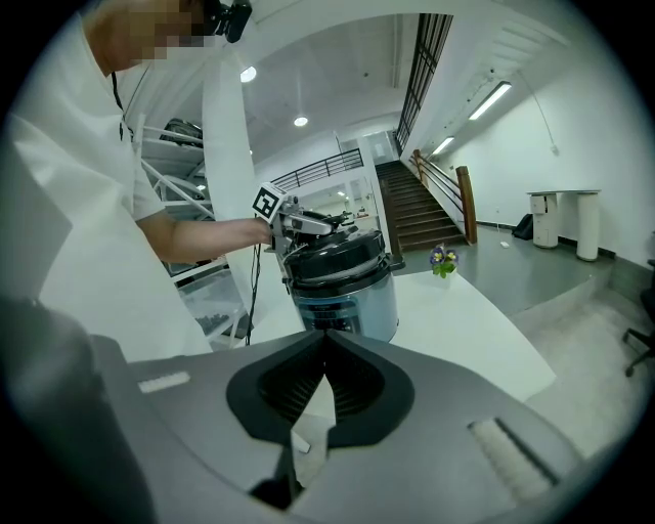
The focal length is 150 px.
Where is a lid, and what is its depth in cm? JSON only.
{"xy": [344, 254], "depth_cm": 25.5}
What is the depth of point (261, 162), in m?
6.249
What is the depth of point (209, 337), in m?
0.769
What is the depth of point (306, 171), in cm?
629.7
